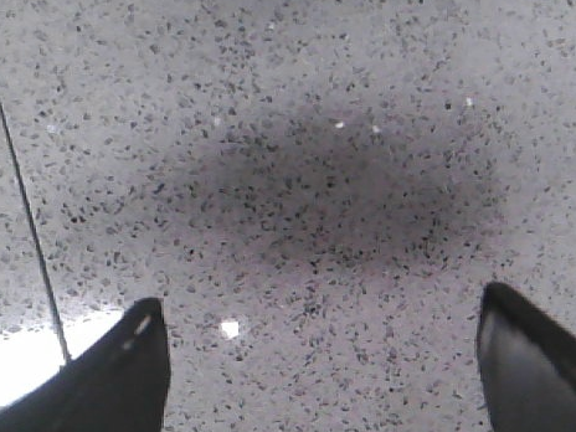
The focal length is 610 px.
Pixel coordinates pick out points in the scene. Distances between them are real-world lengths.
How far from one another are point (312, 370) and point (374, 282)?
39 millimetres

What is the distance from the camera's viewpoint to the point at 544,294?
0.241m

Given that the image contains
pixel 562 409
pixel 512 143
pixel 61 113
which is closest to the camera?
pixel 562 409

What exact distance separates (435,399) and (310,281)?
0.218 feet

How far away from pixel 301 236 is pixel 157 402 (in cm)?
12.4

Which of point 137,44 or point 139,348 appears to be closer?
point 139,348

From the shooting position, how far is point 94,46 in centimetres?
21.1

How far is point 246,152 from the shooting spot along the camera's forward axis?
0.723ft

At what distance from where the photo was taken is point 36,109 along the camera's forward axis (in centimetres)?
20.9

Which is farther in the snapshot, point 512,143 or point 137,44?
point 512,143

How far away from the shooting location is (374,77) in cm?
22.6

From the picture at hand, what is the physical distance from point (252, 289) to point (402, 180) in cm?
6.9

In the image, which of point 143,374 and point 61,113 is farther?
point 61,113

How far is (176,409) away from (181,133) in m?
0.096

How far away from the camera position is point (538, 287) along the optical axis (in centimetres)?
24.1

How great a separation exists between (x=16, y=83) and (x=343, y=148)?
4.49 inches

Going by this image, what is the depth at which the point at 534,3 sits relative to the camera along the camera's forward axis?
0.234 meters

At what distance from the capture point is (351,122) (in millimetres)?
226

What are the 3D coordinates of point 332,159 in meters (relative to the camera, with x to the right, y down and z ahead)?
(0.016, -0.021, 0.225)

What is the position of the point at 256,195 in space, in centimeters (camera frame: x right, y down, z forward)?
(-1.1, -0.7, 22.2)

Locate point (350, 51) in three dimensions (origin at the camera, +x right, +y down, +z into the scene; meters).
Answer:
(0.023, -0.061, 0.224)

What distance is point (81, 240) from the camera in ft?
0.701

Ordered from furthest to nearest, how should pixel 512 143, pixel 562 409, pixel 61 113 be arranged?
pixel 512 143 → pixel 61 113 → pixel 562 409
